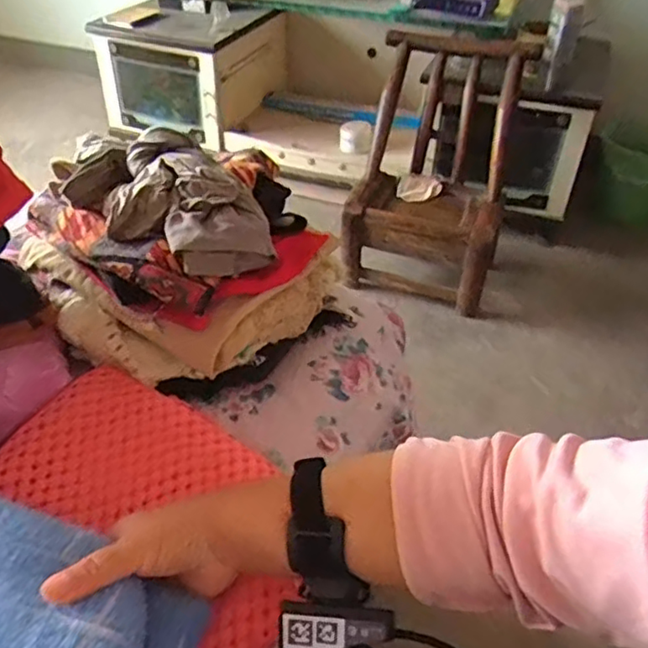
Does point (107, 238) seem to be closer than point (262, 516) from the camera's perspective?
No

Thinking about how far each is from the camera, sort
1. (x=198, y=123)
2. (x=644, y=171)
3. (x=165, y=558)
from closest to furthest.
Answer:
(x=165, y=558) → (x=644, y=171) → (x=198, y=123)

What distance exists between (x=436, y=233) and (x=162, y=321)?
0.99 meters

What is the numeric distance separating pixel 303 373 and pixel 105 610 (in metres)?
0.29

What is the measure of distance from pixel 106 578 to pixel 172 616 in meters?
0.05

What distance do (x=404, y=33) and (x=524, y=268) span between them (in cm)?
67.1

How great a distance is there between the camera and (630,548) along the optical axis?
26.4 cm

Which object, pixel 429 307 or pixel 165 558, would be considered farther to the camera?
pixel 429 307

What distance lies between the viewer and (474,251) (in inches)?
55.07

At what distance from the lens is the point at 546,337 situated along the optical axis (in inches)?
56.36

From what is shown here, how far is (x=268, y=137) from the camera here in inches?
71.94

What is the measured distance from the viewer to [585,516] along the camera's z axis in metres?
0.28

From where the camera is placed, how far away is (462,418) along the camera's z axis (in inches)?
51.35

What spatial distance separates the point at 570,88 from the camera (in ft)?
4.78

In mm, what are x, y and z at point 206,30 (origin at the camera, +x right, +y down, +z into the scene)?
(-333, -827, 1768)

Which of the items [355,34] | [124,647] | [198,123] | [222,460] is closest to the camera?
[124,647]

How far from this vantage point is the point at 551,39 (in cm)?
143.3

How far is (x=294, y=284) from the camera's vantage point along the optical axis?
1.894ft

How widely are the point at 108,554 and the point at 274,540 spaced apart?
97 mm

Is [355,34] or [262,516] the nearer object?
[262,516]

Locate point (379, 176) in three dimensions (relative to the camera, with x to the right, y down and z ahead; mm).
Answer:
(138, -363, 1546)

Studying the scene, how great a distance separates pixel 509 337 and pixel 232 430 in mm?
1034

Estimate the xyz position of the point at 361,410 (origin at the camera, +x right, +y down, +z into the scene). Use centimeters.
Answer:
(3.6, 8.4, 60.7)
